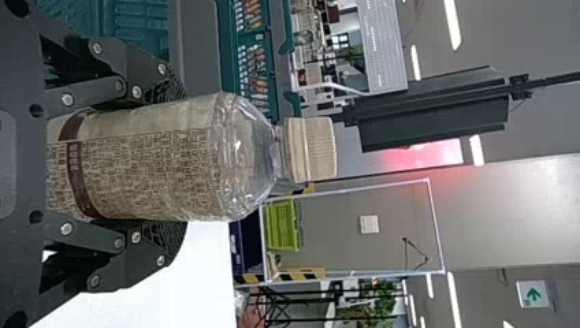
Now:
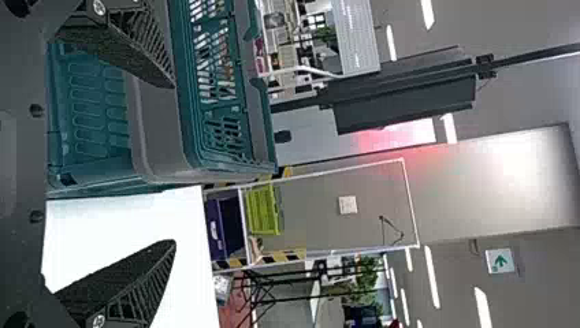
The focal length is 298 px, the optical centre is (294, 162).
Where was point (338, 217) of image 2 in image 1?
[359, 237]
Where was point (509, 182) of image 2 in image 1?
[544, 209]
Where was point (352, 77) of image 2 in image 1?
[379, 94]
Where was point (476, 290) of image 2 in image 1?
[505, 324]
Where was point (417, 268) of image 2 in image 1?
[439, 296]
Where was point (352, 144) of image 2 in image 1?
[376, 162]
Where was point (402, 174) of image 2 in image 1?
[428, 195]
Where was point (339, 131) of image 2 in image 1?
[364, 149]
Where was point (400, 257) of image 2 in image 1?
[420, 283]
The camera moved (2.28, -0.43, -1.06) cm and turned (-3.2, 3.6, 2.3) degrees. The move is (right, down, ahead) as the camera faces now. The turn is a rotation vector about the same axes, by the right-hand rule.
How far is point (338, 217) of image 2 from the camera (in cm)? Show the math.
In image 1: (359, 237)
Lens distortion: small
Corrected for the turn = (359, 237) rotated by (3.2, -3.6, -2.3) degrees = (342, 217)
Disparity in x = 342 - 338 = 4 px, too small to triangulate
Depth: about 220.0 cm
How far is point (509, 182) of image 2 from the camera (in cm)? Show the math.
In image 1: (544, 209)
Lens distortion: small
Corrected for the turn = (544, 209) rotated by (3.2, -3.6, -2.3) degrees = (514, 181)
Disparity in x = 514 - 509 = 5 px, too small to triangulate
Depth: about 202.1 cm
